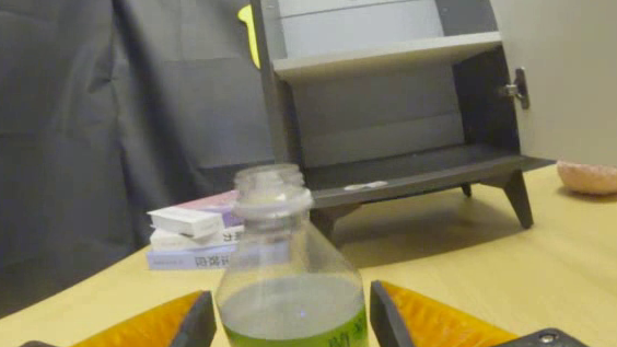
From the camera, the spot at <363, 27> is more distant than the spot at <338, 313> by 0.576m.
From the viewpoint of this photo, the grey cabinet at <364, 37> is 0.711m away.
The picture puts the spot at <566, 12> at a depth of 0.277m.
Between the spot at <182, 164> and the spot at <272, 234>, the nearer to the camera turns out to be the spot at <272, 234>.
